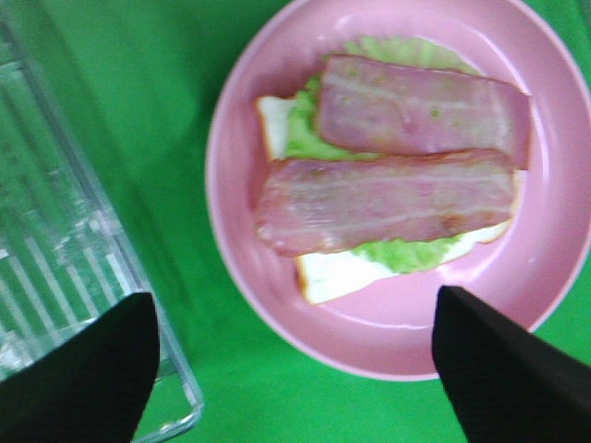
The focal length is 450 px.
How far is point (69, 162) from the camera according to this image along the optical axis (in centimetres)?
22.2

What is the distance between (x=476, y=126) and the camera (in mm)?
229

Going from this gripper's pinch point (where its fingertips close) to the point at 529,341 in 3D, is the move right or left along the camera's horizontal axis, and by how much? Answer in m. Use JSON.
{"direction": "right", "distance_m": 0.046}

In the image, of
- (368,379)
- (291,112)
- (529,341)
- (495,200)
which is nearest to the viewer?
(529,341)

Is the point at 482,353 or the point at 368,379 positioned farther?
the point at 368,379

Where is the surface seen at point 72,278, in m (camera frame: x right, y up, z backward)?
(-0.111, -0.039, -0.230)

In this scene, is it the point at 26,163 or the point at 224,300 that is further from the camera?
the point at 224,300

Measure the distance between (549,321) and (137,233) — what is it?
25.3 centimetres

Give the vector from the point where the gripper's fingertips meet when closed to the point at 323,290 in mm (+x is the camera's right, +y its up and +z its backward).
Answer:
(15, -14, -113)

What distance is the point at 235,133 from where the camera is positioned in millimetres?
216

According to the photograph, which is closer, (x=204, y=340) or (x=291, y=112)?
(x=291, y=112)

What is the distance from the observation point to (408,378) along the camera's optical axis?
0.24 m

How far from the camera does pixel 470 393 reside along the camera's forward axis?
101 mm

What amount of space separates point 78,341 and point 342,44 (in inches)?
6.84

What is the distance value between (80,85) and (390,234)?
0.547 ft

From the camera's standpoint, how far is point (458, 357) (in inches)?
4.19

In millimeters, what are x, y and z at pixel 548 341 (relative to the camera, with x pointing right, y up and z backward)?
(160, -89, -289)

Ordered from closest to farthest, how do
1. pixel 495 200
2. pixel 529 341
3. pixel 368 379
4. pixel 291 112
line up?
pixel 529 341, pixel 291 112, pixel 495 200, pixel 368 379

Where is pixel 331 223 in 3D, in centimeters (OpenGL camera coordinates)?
(1.9, -1.1, -22.4)

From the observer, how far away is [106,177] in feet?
0.74

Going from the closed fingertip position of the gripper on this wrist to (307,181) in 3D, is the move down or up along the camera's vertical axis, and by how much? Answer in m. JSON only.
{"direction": "up", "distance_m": 0.041}

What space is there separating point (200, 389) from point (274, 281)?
7.6 centimetres

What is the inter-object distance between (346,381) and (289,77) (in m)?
0.17

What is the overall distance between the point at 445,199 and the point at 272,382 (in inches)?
5.47

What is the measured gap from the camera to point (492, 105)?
0.751 ft

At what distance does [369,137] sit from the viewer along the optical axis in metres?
0.22

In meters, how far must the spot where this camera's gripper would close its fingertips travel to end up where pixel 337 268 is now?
0.11
